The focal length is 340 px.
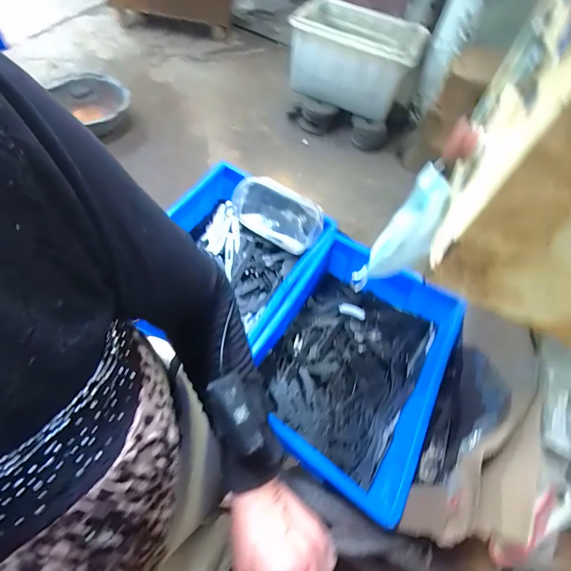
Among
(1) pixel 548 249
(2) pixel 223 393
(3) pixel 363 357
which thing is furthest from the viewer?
(3) pixel 363 357

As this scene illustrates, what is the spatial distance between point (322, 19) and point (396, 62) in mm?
429

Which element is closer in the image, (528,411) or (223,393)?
(223,393)

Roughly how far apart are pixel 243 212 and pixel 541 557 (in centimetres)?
68.6

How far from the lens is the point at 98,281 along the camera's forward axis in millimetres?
199

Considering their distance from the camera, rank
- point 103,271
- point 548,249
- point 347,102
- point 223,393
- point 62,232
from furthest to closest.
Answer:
point 347,102, point 223,393, point 548,249, point 103,271, point 62,232

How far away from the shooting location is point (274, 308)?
0.596m

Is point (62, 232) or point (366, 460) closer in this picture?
point (62, 232)

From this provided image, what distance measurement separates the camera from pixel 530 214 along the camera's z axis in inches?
9.49

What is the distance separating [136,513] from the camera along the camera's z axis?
0.201 meters

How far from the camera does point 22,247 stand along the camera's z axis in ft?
0.531

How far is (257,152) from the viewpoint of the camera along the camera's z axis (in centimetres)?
199.8

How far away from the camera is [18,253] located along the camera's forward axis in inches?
6.34

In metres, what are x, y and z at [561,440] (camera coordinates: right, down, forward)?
(0.282, 0.158, 0.349)

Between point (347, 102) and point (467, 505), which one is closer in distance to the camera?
point (467, 505)

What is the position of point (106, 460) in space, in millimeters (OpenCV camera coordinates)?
(-104, 101, 198)

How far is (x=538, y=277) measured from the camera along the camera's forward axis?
27.9cm

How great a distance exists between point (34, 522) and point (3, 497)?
2.1 cm

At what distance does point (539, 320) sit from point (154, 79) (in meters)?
2.759

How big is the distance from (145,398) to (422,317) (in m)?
0.618

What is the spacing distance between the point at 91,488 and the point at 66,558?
3.2 cm

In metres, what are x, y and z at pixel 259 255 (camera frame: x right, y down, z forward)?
(-0.061, -0.070, 0.788)

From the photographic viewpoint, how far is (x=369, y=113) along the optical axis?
6.288 feet
